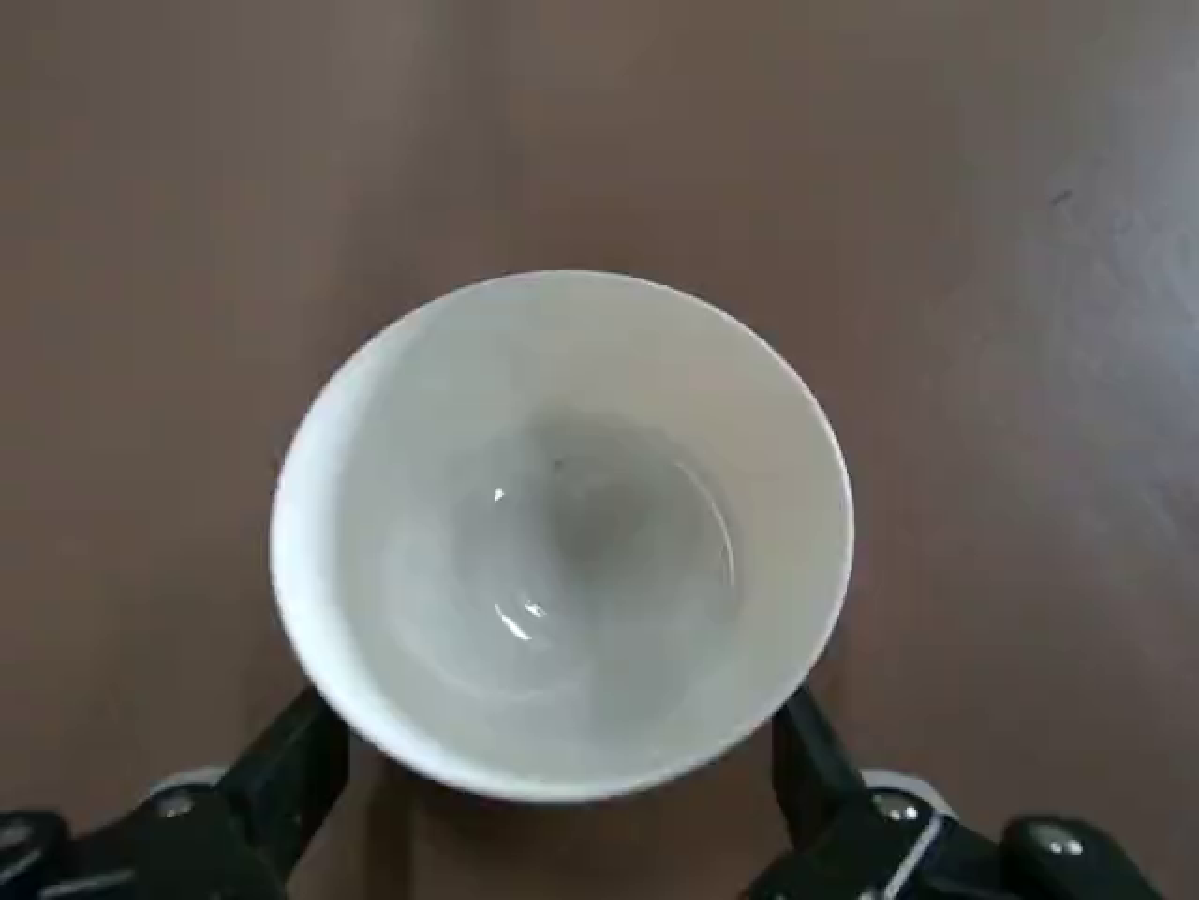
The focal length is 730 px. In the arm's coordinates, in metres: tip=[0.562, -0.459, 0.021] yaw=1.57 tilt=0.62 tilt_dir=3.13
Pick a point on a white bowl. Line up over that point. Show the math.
White bowl: at (564, 514)
Going straight down, the gripper lands at: (566, 703)
Error right in the picture ≈ -0.002 m
Error up in the picture ≈ 0.048 m
Picture right, in the arm's axes = (cos(yaw), sin(yaw)) = (cos(1.57), sin(1.57)) = (0.001, 1.000)
Picture up, in the arm's axes = (-sin(yaw), cos(yaw)) = (-1.000, 0.001)
Move = error right × picture right + error up × picture up = -0.002 × (0.001, 1.000) + 0.048 × (-1.000, 0.001) = (-0.048, -0.002) m
New position = tip + move = (0.562, -0.459) + (-0.048, -0.002) = (0.514, -0.461) m
Length of the move = √((-0.048)² + (-0.002)²) = 0.048 m
Lined up already (within 0.02 m)? 0.048 ≥ 0.02, so no
